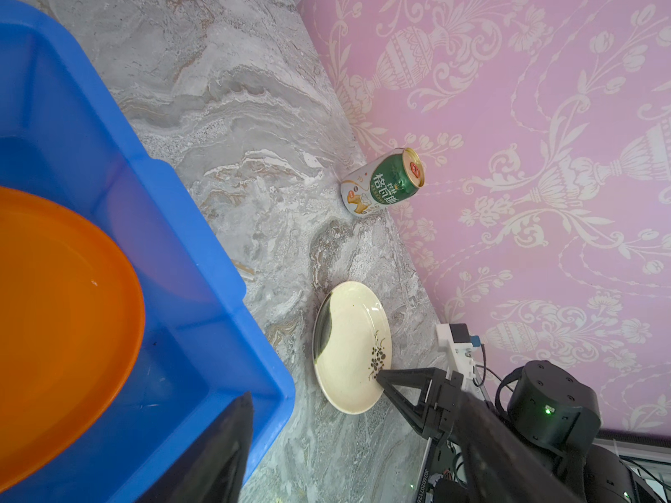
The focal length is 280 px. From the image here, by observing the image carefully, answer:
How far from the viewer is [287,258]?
1.109ft

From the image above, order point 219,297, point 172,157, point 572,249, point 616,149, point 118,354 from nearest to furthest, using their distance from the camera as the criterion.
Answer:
point 219,297 → point 118,354 → point 172,157 → point 616,149 → point 572,249

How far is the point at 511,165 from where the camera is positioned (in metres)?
0.447

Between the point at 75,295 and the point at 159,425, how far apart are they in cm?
10.2

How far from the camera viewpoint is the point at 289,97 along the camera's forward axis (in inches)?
15.68

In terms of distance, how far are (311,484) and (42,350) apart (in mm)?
257

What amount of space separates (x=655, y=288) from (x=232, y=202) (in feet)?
2.094

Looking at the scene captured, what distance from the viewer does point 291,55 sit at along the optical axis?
42.1cm

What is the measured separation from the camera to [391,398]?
14.53 inches

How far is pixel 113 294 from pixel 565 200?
1.896 ft

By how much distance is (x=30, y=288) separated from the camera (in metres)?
0.179

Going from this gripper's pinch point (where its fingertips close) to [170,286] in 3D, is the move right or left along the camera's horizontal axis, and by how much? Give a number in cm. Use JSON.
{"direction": "left", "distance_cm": 11.6}

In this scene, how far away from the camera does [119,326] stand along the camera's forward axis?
0.648 feet

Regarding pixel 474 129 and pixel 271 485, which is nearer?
pixel 271 485

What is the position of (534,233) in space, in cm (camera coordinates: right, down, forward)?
(35.2, -3.0, 47.4)

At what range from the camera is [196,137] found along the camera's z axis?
289 millimetres

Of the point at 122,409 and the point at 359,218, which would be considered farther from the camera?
the point at 359,218

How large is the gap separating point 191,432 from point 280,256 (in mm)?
172

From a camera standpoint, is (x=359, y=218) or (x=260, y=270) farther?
(x=359, y=218)

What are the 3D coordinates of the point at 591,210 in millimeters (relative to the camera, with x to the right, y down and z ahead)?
(405, -61, 417)

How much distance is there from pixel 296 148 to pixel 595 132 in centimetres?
42.6

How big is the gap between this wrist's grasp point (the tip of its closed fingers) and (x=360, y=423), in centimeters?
31.6

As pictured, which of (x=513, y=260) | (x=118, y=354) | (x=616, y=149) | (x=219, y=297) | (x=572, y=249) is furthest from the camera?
(x=513, y=260)

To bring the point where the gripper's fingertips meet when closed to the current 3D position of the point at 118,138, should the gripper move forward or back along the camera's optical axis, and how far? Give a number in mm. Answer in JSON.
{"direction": "forward", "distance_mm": 58}

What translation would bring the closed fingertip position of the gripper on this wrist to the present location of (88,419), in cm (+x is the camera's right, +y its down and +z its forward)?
(-14.8, 4.1, 8.1)

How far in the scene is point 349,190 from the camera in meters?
0.412

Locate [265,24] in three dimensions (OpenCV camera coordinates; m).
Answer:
(-0.096, -0.295, 0.395)
